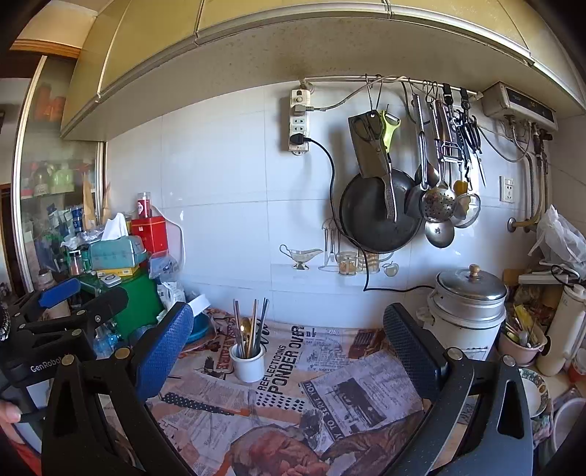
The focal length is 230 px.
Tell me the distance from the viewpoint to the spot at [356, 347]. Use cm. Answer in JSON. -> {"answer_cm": 66.7}
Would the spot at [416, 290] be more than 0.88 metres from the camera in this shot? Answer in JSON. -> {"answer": false}
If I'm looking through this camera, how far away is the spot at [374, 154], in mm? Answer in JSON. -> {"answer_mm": 511}
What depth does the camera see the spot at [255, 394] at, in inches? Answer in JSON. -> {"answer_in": 19.2}
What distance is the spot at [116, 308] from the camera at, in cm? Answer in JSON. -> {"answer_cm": 12.3}
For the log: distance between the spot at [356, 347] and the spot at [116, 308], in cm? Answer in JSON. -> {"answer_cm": 71.6}
